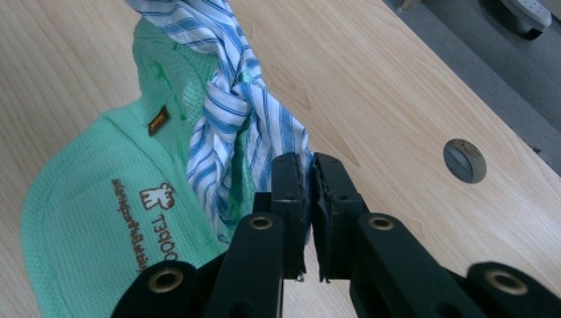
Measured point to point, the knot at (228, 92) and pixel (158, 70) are 0.088m apart.
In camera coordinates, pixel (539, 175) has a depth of 0.299m.
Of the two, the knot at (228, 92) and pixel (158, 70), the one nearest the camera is the knot at (228, 92).
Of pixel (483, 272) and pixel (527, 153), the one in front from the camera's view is pixel (483, 272).
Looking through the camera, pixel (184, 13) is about 0.098m away.
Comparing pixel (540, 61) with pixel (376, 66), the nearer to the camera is pixel (376, 66).
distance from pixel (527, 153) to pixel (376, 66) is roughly 0.187m
